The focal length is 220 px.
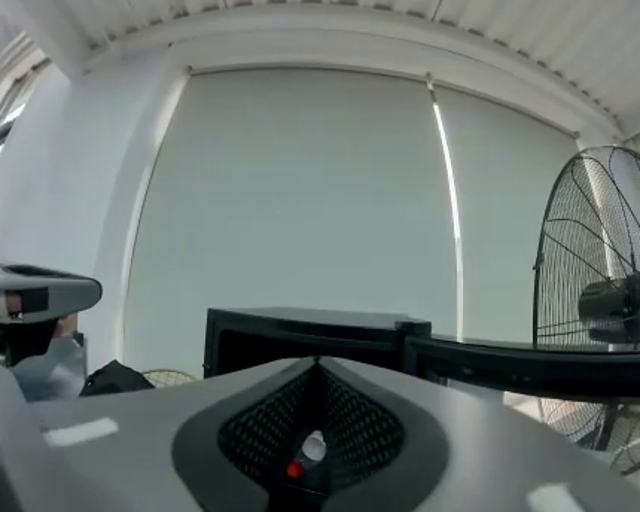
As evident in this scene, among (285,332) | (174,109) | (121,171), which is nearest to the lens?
(285,332)

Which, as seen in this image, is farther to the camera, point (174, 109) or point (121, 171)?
point (174, 109)

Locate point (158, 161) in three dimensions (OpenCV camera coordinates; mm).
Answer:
(-1013, -587, 1154)

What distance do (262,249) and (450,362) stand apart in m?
0.978

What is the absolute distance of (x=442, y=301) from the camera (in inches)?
41.24

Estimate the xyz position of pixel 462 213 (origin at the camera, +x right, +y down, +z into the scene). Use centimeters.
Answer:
(80.6, -23.5, 113.7)

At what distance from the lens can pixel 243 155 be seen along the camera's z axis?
1163 mm

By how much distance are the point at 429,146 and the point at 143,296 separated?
1.863m

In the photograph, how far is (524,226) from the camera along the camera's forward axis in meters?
1.139

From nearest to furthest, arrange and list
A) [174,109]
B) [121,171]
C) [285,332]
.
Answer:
[285,332], [121,171], [174,109]

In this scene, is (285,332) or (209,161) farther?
(209,161)

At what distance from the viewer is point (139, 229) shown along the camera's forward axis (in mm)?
1077

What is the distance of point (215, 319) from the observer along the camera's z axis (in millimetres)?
420

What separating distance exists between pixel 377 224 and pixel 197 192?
98.8 centimetres

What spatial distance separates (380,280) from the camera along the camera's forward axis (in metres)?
1.059

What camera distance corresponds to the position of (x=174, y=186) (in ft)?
3.687

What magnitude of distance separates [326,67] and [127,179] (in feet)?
4.938

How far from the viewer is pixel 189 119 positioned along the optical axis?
1212 mm

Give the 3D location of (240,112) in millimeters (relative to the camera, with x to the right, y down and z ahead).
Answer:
(-504, -910, 1223)

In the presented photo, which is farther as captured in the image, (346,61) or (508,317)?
(346,61)

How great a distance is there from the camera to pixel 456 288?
1062mm

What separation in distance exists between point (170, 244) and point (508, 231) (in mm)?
1947

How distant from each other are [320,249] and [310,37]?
1.458 metres
